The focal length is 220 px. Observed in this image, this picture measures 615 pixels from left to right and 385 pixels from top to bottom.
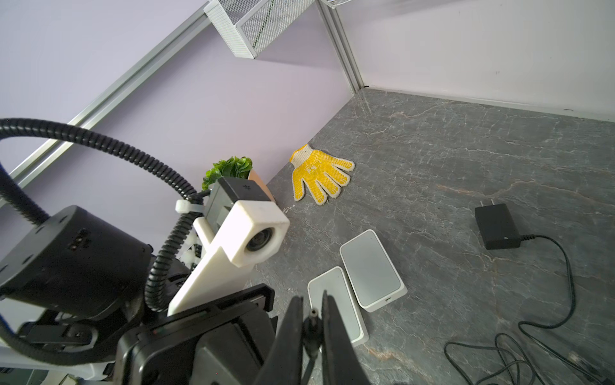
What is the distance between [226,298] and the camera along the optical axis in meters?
0.15

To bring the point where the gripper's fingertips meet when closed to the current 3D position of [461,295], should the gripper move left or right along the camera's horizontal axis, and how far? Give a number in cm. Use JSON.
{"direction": "right", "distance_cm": 19.5}

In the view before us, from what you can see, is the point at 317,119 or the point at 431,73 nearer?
the point at 431,73

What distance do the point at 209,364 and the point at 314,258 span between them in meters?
0.32

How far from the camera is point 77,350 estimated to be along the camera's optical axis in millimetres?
168

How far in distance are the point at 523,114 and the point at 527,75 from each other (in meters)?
0.06

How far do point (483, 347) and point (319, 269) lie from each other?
0.792ft

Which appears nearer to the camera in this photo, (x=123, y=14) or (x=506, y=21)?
(x=506, y=21)

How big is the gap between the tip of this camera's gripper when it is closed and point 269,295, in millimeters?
102

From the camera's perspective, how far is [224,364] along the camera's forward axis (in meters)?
0.11

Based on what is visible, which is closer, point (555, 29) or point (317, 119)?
point (555, 29)

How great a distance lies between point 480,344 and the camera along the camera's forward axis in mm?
245

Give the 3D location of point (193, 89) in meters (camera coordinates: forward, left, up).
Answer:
(0.528, 0.286, 0.220)

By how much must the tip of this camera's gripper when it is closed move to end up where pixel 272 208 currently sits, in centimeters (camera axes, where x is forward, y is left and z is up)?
(3.9, 2.2, 3.7)

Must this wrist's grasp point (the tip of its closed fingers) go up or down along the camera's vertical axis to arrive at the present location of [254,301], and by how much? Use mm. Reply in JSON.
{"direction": "down", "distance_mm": 35}

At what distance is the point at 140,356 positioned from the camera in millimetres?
105

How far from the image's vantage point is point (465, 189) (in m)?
0.35

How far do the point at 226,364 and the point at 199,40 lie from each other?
596mm

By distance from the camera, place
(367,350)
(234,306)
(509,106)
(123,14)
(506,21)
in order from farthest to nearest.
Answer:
(123,14) → (509,106) → (506,21) → (367,350) → (234,306)

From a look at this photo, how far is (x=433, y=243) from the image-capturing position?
1.083 ft

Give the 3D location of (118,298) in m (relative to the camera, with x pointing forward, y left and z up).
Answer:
(0.156, 0.139, -0.077)

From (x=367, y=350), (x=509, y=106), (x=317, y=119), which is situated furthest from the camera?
(x=317, y=119)

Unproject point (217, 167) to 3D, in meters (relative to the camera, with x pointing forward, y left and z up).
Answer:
(0.483, 0.208, 0.037)

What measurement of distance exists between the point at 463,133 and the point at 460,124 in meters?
0.03

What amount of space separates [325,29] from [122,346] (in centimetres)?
73.6

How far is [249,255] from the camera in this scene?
0.13 meters

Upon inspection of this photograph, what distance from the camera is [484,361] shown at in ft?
0.77
